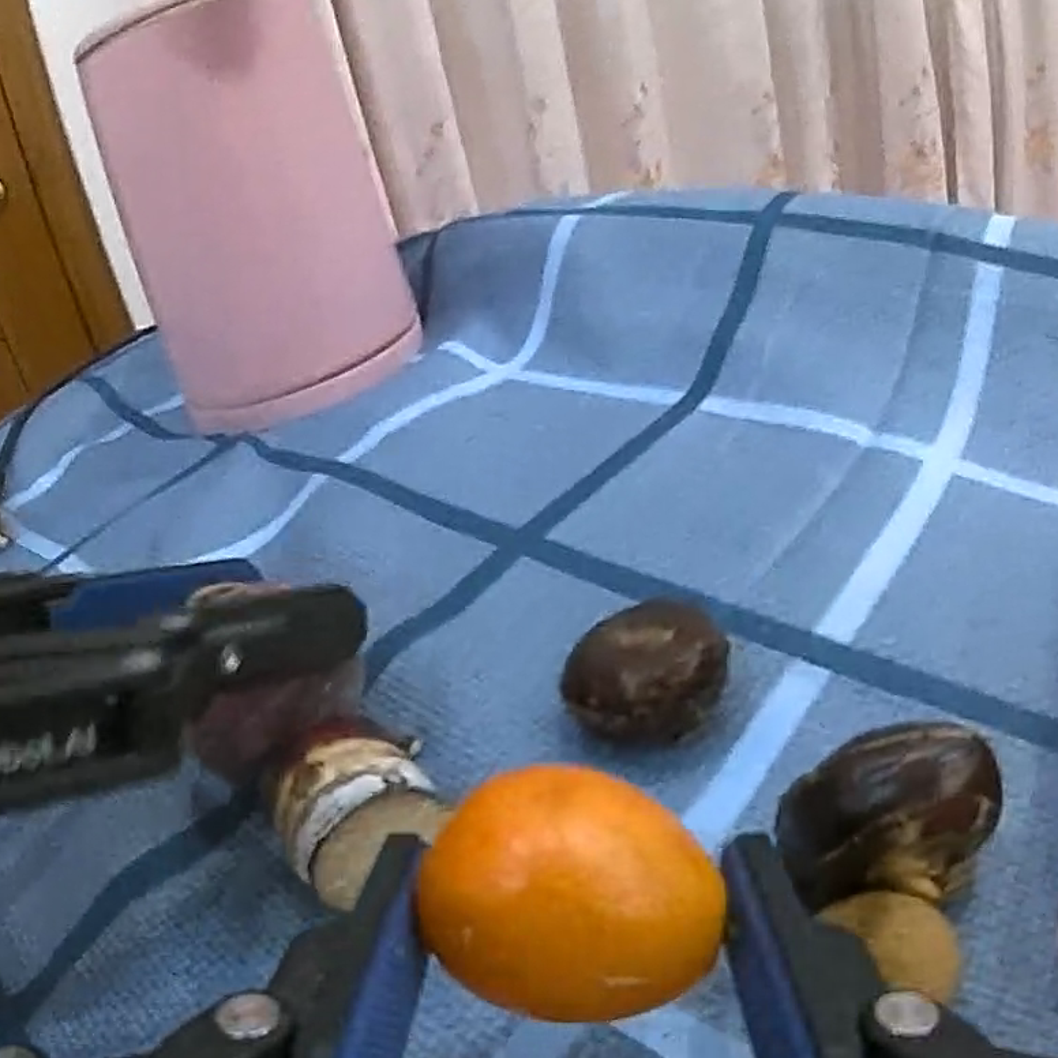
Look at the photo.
<question>If the dark brown fruit at pixel (890, 813) were moved slightly leftward in the frame, would it get farther from the dark round fruit at pixel (648, 672) in the image?</question>
<answer>no</answer>
<question>To slide the dark round fruit at pixel (648, 672) toward the small tan fruit at pixel (904, 935), which way do I push it, right or left, from the camera's view?</question>
<answer>right</answer>
<question>Is the sign of range_to(the small tan fruit at pixel (904, 935)) minus range_to(the dark round fruit at pixel (648, 672)) negative or positive?</question>
<answer>negative</answer>
<question>Suppose the image is a map with north at the top. Is the dark round fruit at pixel (648, 672) north of the small tan fruit at pixel (904, 935)?</question>
<answer>yes</answer>
